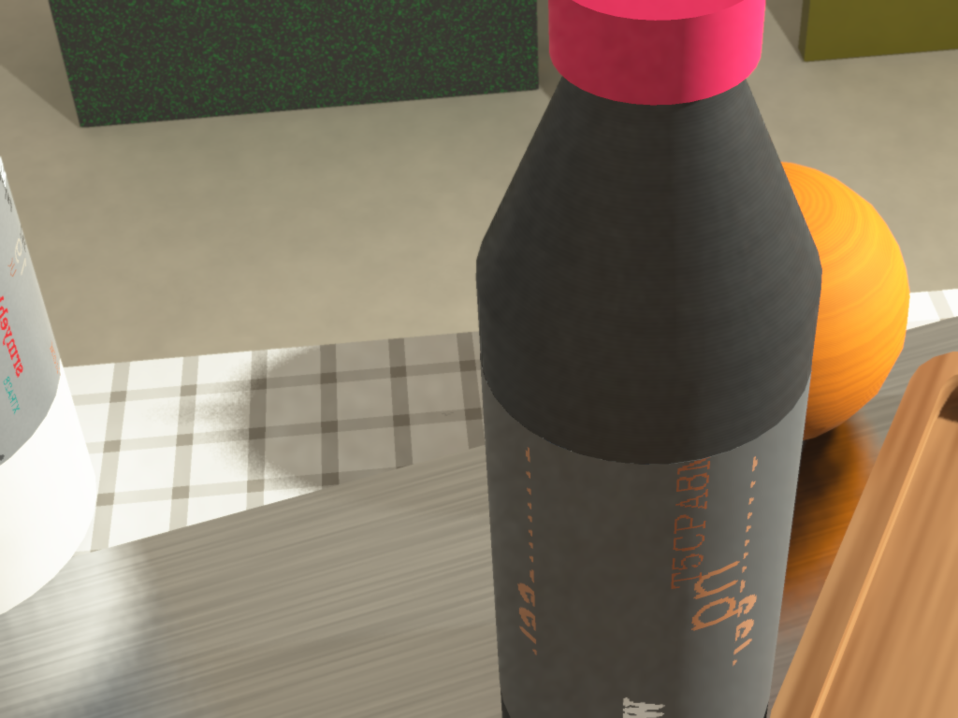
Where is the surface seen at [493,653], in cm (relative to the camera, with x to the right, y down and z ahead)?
(0.3, 6.4, 34.9)

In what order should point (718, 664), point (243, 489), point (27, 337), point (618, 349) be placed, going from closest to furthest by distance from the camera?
point (618, 349)
point (718, 664)
point (27, 337)
point (243, 489)

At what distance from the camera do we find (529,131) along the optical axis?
2.022 meters

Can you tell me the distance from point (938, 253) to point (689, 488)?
5.365ft

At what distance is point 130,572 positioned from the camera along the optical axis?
1.217ft

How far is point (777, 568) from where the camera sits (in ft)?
0.927

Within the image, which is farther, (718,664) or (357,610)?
(357,610)

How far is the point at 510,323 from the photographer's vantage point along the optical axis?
243 millimetres

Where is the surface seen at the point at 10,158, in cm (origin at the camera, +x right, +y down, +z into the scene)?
(-59.2, -25.4, 202.9)

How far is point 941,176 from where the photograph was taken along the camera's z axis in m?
1.913

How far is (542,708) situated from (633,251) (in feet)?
0.359

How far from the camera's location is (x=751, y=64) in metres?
0.221

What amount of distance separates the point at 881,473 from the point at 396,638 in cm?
11.6

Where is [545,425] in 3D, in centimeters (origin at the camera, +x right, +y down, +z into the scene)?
(1.0, 1.0, 24.9)

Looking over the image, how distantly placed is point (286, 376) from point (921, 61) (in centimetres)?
183.9

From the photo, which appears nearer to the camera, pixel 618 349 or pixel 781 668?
pixel 618 349

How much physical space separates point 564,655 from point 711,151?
10.3 cm

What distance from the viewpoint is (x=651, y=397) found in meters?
0.237

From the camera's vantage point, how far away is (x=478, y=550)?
371mm

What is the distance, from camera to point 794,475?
0.888 feet

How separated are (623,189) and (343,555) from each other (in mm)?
170

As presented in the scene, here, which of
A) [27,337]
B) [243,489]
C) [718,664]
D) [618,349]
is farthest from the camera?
[243,489]

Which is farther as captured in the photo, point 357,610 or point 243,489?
point 243,489
